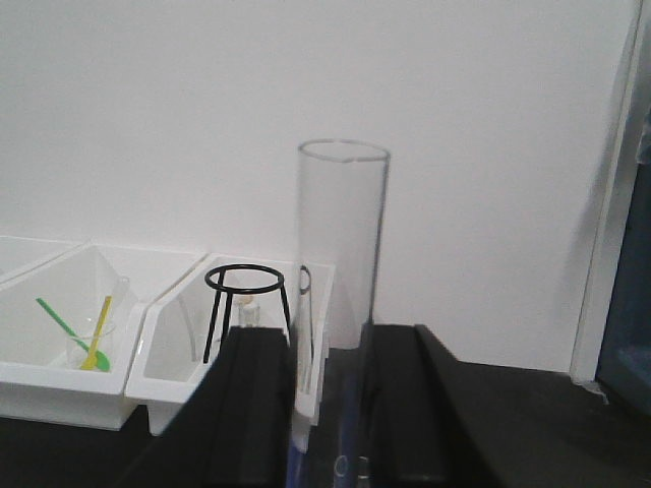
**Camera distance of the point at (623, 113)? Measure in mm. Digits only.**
573

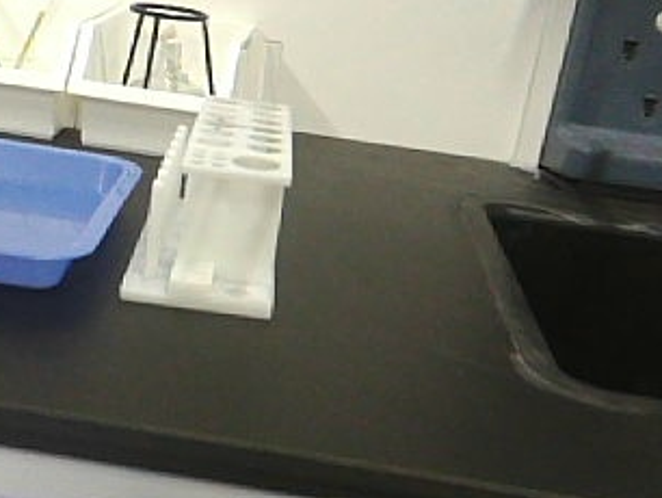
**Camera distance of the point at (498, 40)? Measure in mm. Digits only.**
1212

